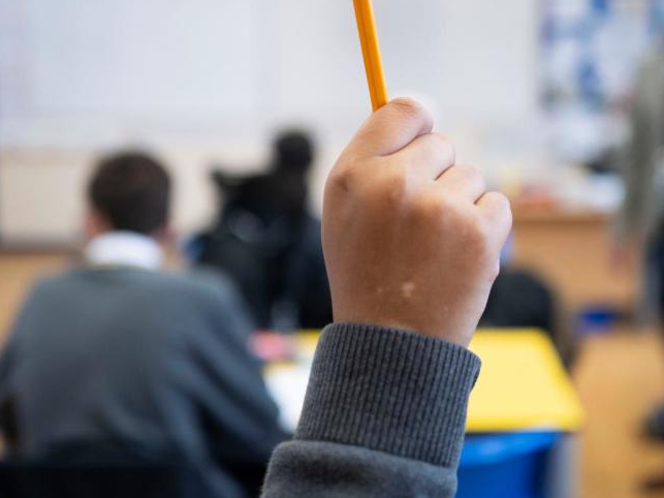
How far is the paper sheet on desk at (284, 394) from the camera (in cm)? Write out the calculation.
Opposite edges: (301, 363), (288, 431)
Real span ≈ 14.0 cm
Span in the image = sqrt((301 - 288)^2 + (431 - 363)^2) = 69 px
Focal length ≈ 1020 px
Depth = focal length * real span / span in the image = 1020 * 14.0 / 69 = 207.0 cm
